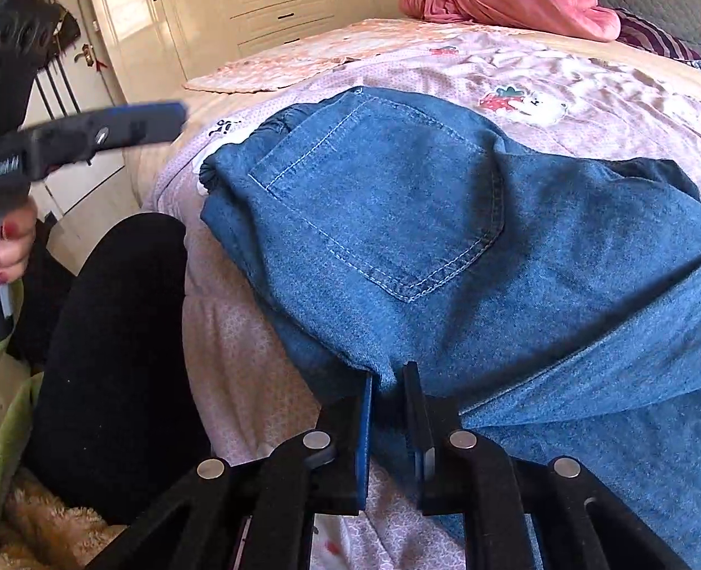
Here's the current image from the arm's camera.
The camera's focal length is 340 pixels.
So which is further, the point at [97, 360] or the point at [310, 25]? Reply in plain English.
Between the point at [97, 360] and the point at [310, 25], the greater distance from the camera belongs to the point at [310, 25].

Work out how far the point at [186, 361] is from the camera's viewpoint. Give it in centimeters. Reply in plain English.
Along the camera's viewing axis, the point at [186, 361] is 22.5 cm out.

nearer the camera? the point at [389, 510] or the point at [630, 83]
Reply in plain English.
Of the two, the point at [389, 510] and the point at [630, 83], the one nearest the camera is the point at [389, 510].

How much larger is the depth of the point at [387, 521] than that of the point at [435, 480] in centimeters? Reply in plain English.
The depth gap between the point at [435, 480] and the farther point at [387, 521] is 4.0 cm.

